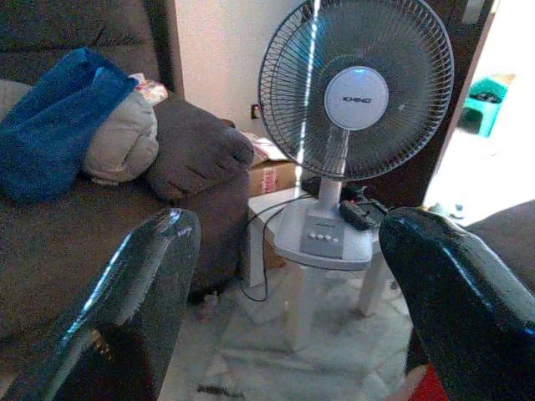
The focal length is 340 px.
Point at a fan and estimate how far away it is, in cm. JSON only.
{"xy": [355, 81], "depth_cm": 54.4}
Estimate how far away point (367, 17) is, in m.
0.58
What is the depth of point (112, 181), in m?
0.85
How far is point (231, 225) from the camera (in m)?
0.97
